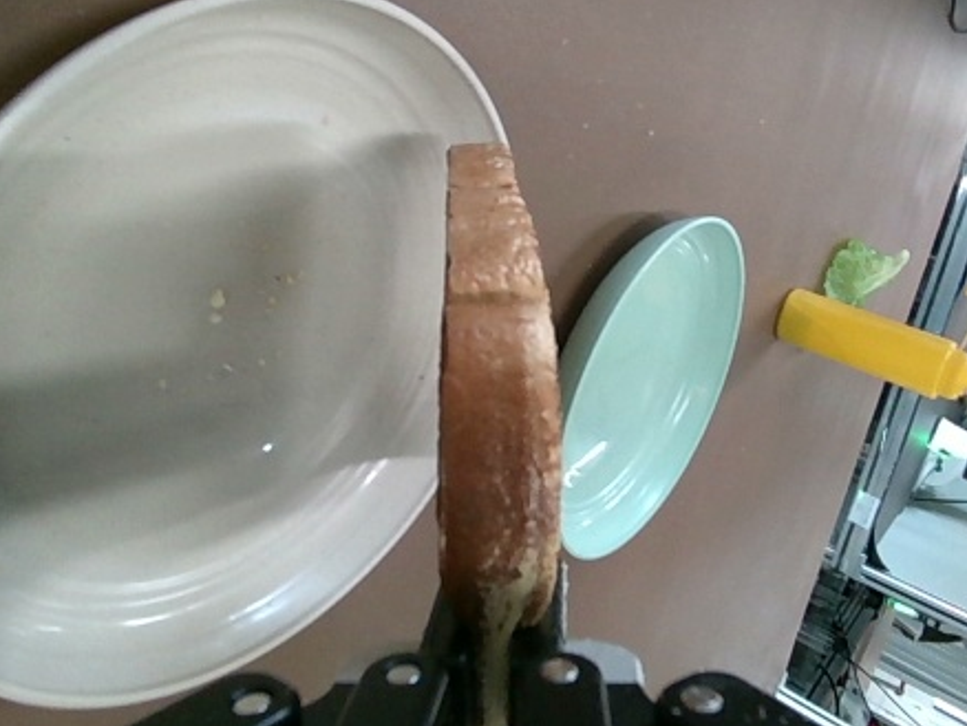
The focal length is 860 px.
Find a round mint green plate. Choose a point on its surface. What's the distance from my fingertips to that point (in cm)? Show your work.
Where the fingertips would meet: pixel (501, 606), depth ~ 16.4 cm
Round mint green plate: pixel (647, 351), depth ~ 50.3 cm
Ahead = object depth - fingertip depth = 50.3 - 16.4 = 33.9 cm
Right of the fingertips ~ 6.5 cm
Down from the fingertips ~ -2.2 cm
Distance = sqrt(ahead**2 + right**2 + down**2) = sqrt(33.9**2 + 6.5**2 + (-2.2)**2) = 34.6 cm
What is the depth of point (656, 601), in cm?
70.2
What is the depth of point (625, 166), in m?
0.42
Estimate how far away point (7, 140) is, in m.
0.17
